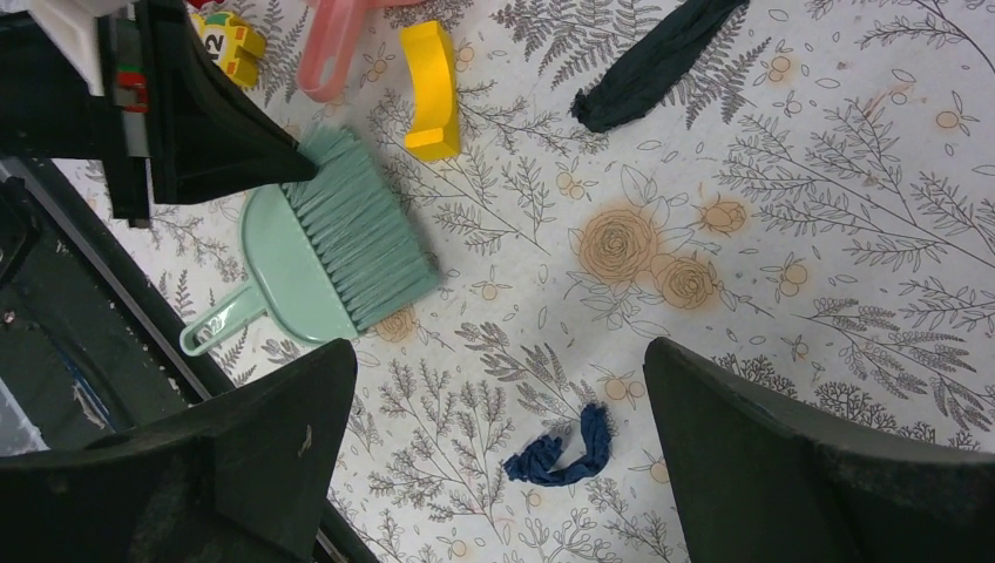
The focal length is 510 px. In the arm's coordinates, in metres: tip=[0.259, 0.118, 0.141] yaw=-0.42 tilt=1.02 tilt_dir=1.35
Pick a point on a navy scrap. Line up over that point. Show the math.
Navy scrap: at (569, 475)
Where the gripper would land: (579, 347)
Gap right in the picture ≈ -0.005 m
Gap up in the picture ≈ -0.067 m
Picture right, in the arm's axes = (cos(yaw), sin(yaw)) = (cos(-0.42), sin(-0.42)) = (0.913, -0.408)
Picture up, in the arm's axes = (-sin(yaw), cos(yaw)) = (0.408, 0.913)
Move = gap right * picture right + gap up * picture up = -0.005 * (0.913, -0.408) + (-0.067) * (0.408, 0.913) = (-0.032, -0.059) m
New position = tip + move = (0.259, 0.118) + (-0.032, -0.059) = (0.227, 0.059) m
Distance to move = sqrt((-0.032)^2 + (-0.059)^2) = 0.067 m
Lined up before moving (within 0.02 m)? 0.067 >= 0.02, so no
